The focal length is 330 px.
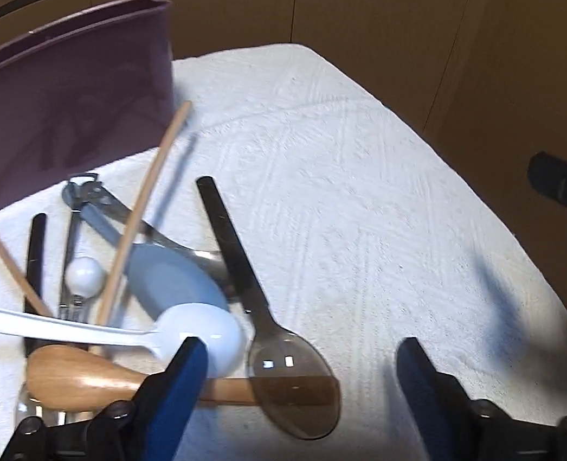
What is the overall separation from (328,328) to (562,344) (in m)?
0.16

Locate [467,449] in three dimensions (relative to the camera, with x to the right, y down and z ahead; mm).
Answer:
(42, 50, 56)

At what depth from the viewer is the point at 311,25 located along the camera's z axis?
1.972 ft

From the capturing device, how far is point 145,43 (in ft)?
0.56

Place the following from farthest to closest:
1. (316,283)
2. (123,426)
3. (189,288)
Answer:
(316,283), (189,288), (123,426)

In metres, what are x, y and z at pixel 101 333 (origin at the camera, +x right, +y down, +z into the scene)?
(-0.081, 0.044, 0.126)

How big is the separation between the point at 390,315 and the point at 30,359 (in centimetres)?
17.7

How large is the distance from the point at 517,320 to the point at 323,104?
0.23 meters

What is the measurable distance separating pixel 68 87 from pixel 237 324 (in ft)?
0.58

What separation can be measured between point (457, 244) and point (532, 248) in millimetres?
496

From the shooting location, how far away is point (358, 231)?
0.634 feet

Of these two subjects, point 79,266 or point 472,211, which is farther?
point 472,211

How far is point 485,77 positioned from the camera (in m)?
0.59

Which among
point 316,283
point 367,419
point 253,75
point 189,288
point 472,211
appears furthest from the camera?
point 253,75

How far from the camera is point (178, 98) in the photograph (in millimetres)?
280

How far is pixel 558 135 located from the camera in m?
0.43

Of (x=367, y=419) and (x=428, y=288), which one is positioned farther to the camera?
(x=428, y=288)

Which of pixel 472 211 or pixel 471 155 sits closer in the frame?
pixel 472 211

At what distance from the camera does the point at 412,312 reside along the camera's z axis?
161 mm

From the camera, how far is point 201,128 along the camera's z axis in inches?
9.81

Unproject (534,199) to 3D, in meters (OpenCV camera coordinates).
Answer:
(0.479, -0.070, 0.510)

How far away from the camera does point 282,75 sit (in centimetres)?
31.7

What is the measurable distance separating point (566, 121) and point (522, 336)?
504 mm
